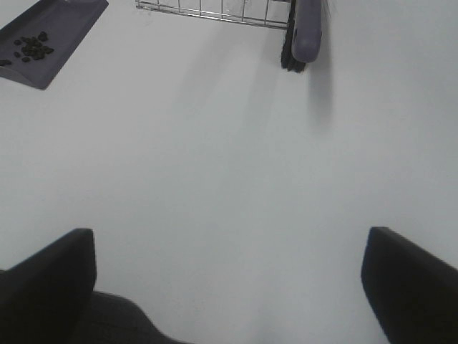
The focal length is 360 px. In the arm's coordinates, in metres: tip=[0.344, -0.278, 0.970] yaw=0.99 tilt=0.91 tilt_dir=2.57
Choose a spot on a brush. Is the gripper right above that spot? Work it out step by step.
Brush: at (305, 32)
Spot straight below the gripper: (225, 331)
Offset right in the image ~ 0.080 m
Offset up in the image ~ 0.257 m
Image right, in the arm's axes = (cos(yaw), sin(yaw)) = (cos(0.99), sin(0.99)) = (0.549, 0.836)
Image up, in the arm's axes = (-sin(yaw), cos(yaw)) = (-0.836, 0.549)
Move = offset right * image right + offset up * image up = 0.080 * (0.549, 0.836) + 0.257 * (-0.836, 0.549) = (-0.171, 0.208) m
Goal = tip + move = (0.344, -0.278) + (-0.171, 0.208) = (0.173, -0.070) m
Distance to move = sqrt((-0.171)**2 + 0.208**2) = 0.269 m
Lined up (within 0.02 m)? 0.269 >= 0.02, so no
